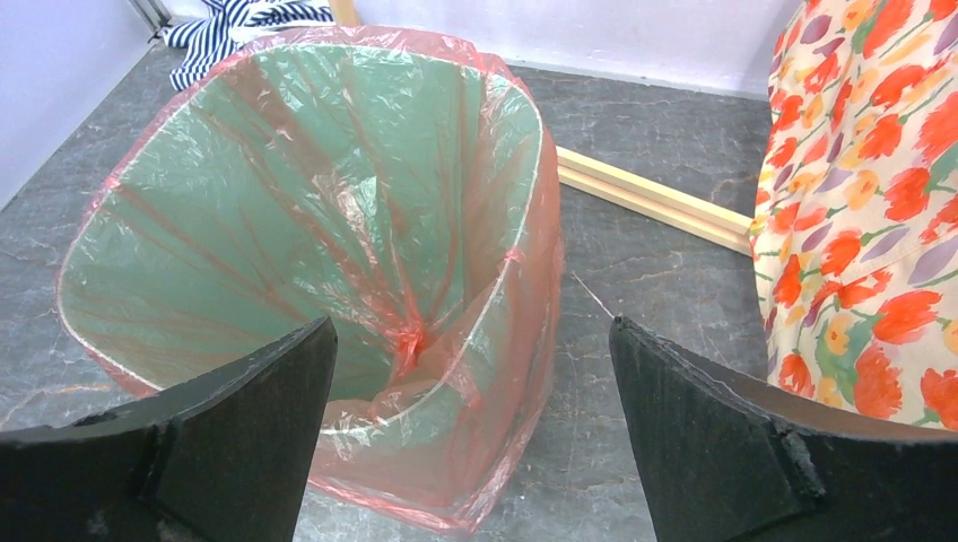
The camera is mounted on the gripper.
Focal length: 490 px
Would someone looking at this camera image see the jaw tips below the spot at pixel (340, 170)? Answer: Yes.
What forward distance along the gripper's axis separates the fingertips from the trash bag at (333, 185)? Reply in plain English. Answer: Depth-wise, along the approach, the trash bag at (333, 185) lies in front of the fingers by 198 mm.
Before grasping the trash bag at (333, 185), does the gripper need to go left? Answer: yes
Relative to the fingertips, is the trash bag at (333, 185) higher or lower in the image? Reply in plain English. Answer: The trash bag at (333, 185) is higher in the image.
